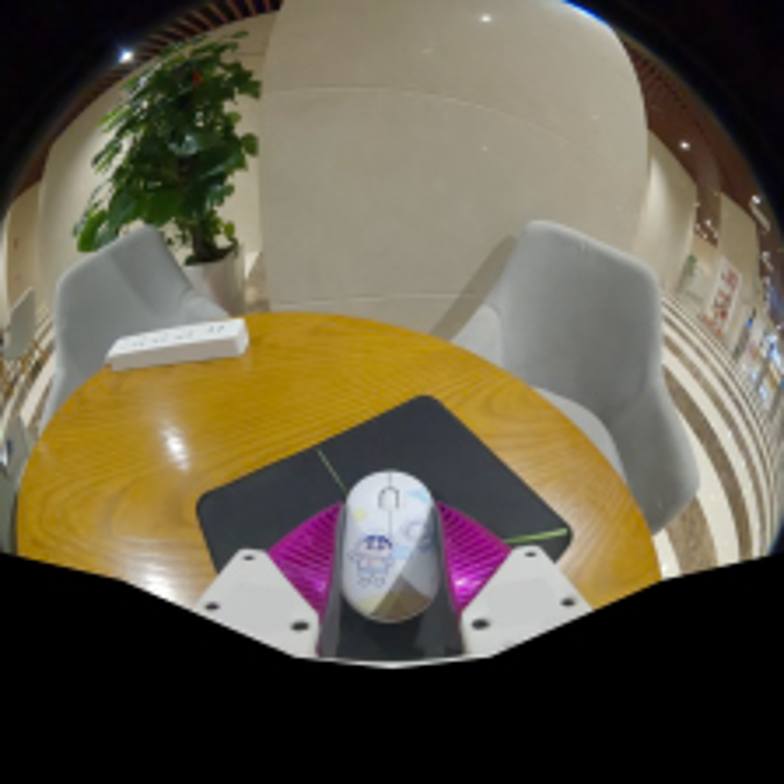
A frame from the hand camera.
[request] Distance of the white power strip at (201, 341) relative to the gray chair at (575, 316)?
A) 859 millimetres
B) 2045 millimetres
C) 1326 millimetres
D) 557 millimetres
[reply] A
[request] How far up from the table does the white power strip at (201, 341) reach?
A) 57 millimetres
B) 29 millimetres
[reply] B
